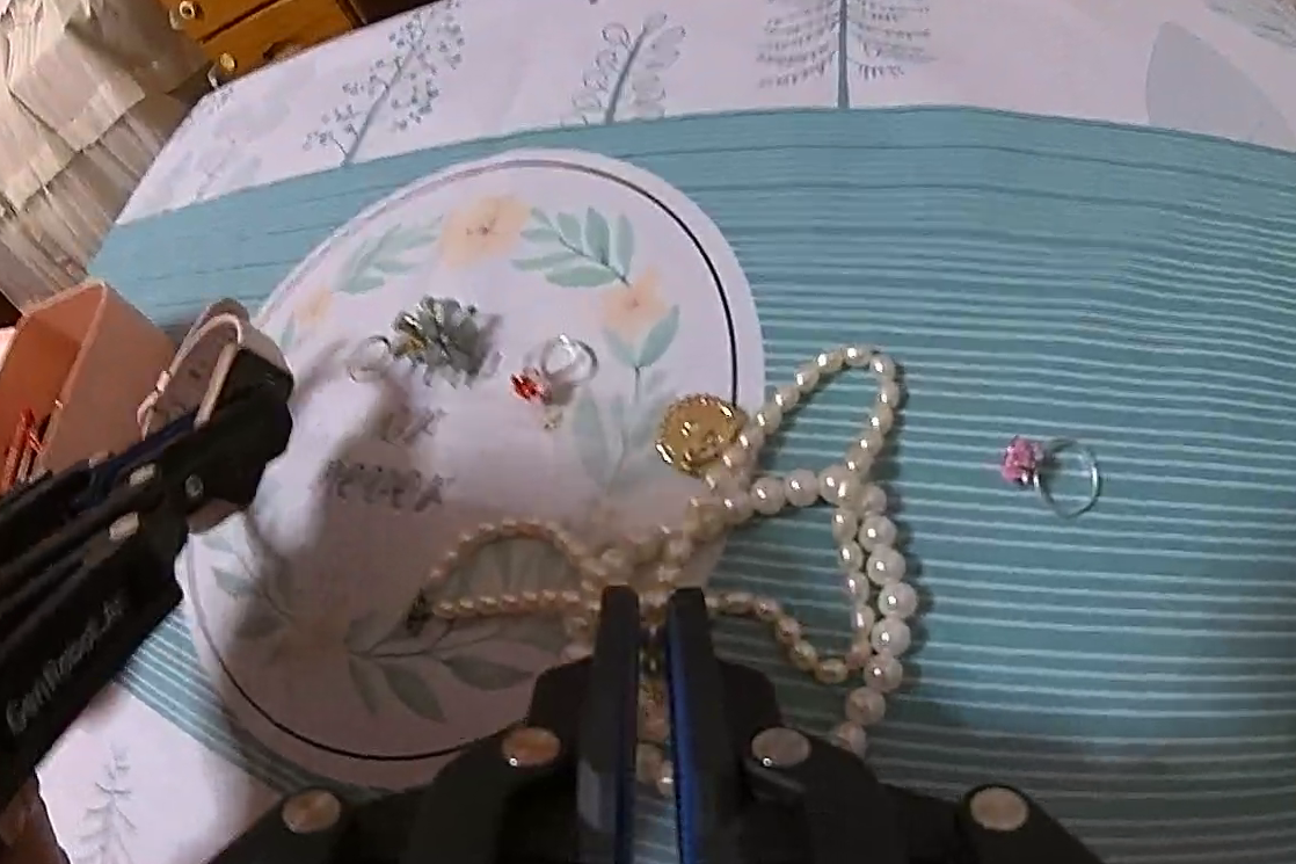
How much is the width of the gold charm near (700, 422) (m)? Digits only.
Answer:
0.017
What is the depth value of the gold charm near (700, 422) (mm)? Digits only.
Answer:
164
